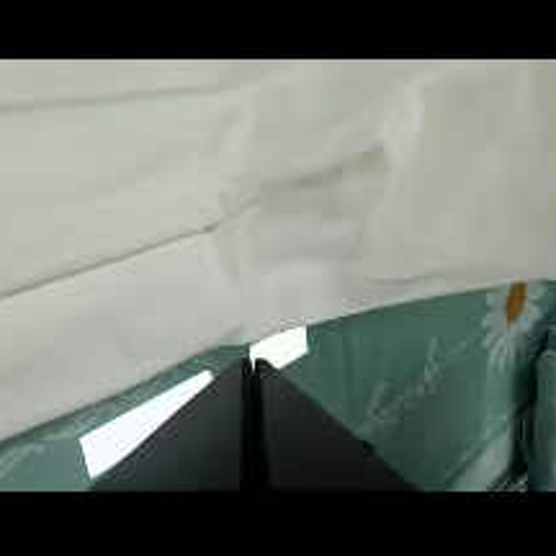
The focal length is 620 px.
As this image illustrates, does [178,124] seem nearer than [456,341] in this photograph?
Yes

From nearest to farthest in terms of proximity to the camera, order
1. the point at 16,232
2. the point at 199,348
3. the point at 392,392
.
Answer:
1. the point at 16,232
2. the point at 199,348
3. the point at 392,392

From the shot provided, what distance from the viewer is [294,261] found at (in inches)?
12.77

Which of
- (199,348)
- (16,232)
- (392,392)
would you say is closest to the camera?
(16,232)

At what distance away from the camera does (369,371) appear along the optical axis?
40.1 cm

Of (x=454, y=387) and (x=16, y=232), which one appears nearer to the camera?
(x=16, y=232)

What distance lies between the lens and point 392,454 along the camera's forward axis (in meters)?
0.439

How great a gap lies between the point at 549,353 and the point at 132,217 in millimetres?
443

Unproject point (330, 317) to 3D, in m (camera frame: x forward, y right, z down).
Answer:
(0.349, 0.030, 0.022)

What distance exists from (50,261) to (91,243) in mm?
18

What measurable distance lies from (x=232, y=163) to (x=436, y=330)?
23.1 cm

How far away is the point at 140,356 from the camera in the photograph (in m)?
0.269

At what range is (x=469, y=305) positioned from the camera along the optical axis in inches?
18.88

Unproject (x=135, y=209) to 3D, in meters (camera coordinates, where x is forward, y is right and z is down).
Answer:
(0.254, -0.059, -0.028)

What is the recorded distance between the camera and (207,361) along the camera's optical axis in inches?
11.86

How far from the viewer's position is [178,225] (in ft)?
0.887

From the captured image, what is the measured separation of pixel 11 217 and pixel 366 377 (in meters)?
0.251

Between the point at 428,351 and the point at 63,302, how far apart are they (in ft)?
0.944

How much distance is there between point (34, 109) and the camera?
0.216 m

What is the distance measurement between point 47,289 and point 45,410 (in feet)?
0.162

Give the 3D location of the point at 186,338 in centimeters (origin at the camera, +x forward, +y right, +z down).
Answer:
(28.4, -4.2, 2.8)

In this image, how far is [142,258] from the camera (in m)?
0.264
